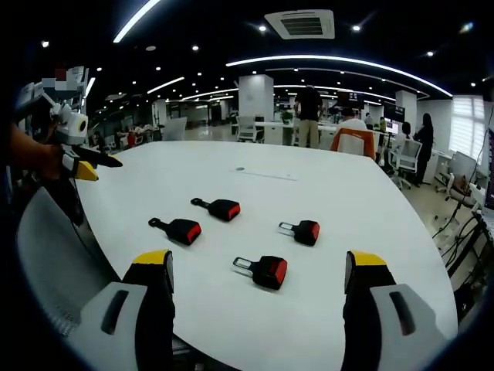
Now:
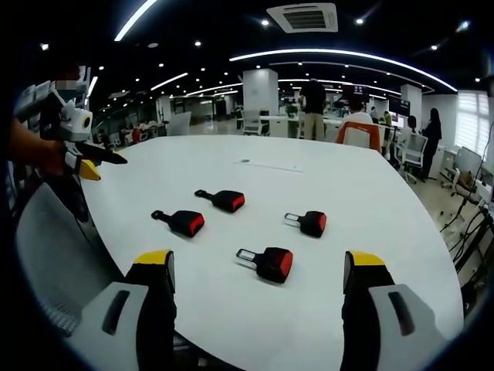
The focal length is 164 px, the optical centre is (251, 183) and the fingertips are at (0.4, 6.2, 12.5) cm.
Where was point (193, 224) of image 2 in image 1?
[190, 232]
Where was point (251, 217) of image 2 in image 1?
[246, 226]
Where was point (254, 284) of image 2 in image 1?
[250, 290]
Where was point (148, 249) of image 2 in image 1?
[147, 249]
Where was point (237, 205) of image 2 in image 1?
[233, 214]
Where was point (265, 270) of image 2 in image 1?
[261, 278]
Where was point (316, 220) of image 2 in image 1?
[310, 229]
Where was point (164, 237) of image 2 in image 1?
[161, 244]
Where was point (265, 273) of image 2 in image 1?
[261, 280]
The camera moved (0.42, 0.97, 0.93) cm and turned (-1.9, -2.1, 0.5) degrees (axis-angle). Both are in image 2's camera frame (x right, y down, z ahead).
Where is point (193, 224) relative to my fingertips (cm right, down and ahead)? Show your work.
In image 1: (190, 232)
Lens distortion: small
Without the rotation = (190, 232) rotated by (1.9, 2.1, -0.5) degrees = (198, 226)
Parallax in x = 198 − 193 = 5 px, too small to triangulate
Depth ≈ 30.3 cm
Right of the camera ≈ -11.6 cm
Down from the camera ≈ 8.2 cm
From the fingertips = (right, down, depth) − fingertips = (-11.6, 8.2, 30.3) − (0.4, 6.2, 12.5) = (-12.0, 2.0, 17.8) cm
If I closed now, would that point be between the fingertips? no
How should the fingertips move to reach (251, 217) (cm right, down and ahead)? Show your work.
In image 1: (246, 226)
Lens distortion: small
Without the rotation = (246, 226) rotated by (1.9, 2.1, -0.5) degrees = (252, 220)
Parallax in y = 220 − 217 = 3 px, too small to triangulate
Depth ≈ 36.6 cm
Right of the camera ≈ -0.1 cm
Down from the camera ≈ 7.8 cm
From the fingertips = (right, down, depth) − fingertips = (-0.1, 7.8, 36.6) − (0.4, 6.2, 12.5) = (-0.5, 1.6, 24.1) cm
If I closed now, would that point be between the fingertips? no
